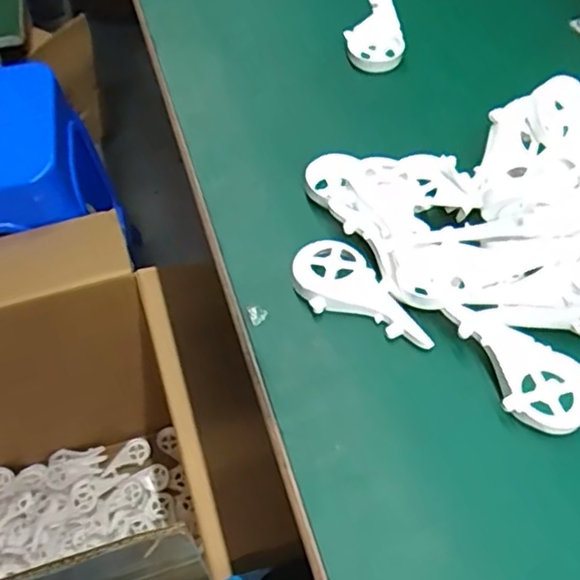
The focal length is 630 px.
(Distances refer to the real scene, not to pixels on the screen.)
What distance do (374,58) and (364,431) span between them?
0.334m

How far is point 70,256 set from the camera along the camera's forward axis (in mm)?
829

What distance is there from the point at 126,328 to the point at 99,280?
0.233 meters

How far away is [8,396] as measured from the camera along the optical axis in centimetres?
101.2

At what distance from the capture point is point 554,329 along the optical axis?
1.204 ft

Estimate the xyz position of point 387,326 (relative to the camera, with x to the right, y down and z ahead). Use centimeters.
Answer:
(5.7, 2.2, 37.8)

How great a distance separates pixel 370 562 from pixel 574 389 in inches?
5.90

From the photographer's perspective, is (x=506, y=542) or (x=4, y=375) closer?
(x=506, y=542)

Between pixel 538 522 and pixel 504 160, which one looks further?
pixel 504 160

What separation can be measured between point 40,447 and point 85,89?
0.708 meters

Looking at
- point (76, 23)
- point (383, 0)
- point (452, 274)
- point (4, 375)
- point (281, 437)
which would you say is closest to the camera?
point (281, 437)

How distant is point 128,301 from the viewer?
3.194 feet

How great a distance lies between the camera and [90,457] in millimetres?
1069

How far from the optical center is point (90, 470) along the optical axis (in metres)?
1.058

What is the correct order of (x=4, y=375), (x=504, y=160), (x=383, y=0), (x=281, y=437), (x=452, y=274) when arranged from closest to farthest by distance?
(x=281, y=437), (x=452, y=274), (x=504, y=160), (x=383, y=0), (x=4, y=375)

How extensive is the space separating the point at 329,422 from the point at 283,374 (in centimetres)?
3.9

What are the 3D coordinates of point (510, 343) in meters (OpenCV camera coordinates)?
(0.124, 0.031, 0.364)

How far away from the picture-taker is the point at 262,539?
59.5 centimetres

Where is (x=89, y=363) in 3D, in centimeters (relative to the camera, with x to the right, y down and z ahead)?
(-32.8, 12.1, 102.4)

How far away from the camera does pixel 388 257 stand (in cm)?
39.1

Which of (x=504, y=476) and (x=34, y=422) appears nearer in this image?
(x=504, y=476)

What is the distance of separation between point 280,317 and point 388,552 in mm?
147

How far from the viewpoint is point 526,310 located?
371 mm
